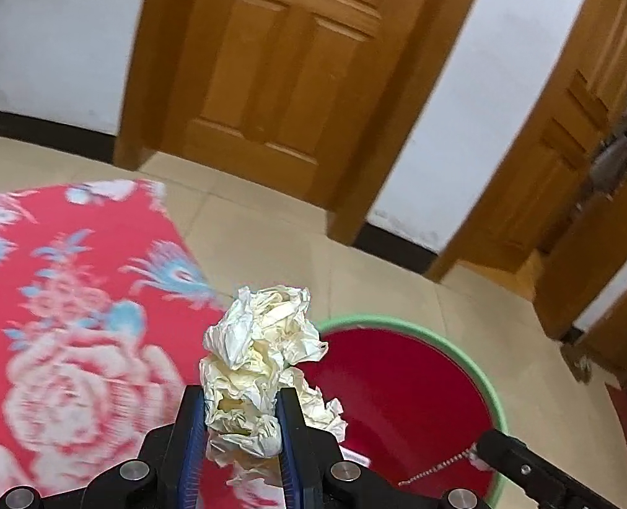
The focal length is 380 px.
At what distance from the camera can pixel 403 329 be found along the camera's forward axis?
38.5 centimetres

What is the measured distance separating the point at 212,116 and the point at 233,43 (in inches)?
12.66

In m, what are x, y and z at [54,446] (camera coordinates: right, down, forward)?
(-0.135, 0.101, 0.150)

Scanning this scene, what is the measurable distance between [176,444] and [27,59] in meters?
1.63

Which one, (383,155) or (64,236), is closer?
(64,236)

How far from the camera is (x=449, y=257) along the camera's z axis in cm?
152.0

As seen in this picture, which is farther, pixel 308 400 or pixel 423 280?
pixel 423 280

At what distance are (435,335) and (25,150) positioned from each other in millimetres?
1593

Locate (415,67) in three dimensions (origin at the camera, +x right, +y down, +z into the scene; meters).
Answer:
(0.350, -0.607, 1.111)

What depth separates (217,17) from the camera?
1.20 meters

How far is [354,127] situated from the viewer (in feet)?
4.76

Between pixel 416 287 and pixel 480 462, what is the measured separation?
1.35 m

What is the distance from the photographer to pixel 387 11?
117.5 cm

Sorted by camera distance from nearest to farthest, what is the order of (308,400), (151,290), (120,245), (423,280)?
(308,400) → (151,290) → (120,245) → (423,280)

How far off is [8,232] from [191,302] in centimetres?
17.1

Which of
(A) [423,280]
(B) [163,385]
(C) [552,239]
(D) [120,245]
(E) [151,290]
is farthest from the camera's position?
(C) [552,239]

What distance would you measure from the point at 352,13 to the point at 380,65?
0.22 meters

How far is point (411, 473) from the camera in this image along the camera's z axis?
41.2 centimetres

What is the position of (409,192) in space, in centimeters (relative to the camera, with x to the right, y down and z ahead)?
(35.7, -23.0, 137.7)

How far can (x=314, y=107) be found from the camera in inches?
55.51

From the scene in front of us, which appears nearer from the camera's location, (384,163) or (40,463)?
(40,463)

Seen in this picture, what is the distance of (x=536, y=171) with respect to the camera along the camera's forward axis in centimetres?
162.4

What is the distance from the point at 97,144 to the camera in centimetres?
127.2
